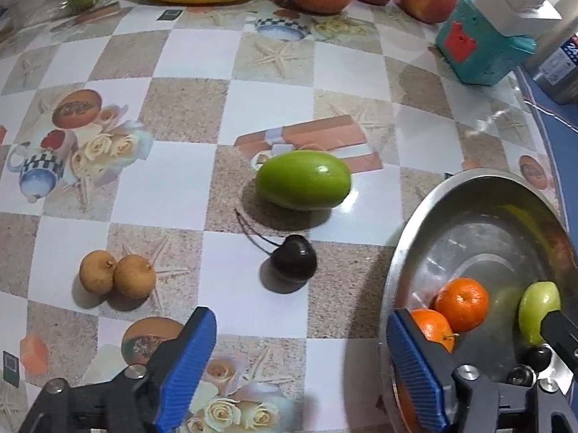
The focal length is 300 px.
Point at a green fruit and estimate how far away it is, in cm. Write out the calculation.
Location: (302, 179)
Edges: (256, 180), (350, 180)
Size in the image = 350 − 256 = 94 px
True size ≈ 5.5 cm
Distance = focal length × true size / size in the image = 300 × 5.5 / 94 = 17.6 cm
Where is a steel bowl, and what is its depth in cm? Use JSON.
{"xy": [482, 225], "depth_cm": 21.5}
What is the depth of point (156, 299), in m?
0.164
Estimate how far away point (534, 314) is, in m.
0.176
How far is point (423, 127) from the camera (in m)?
0.228
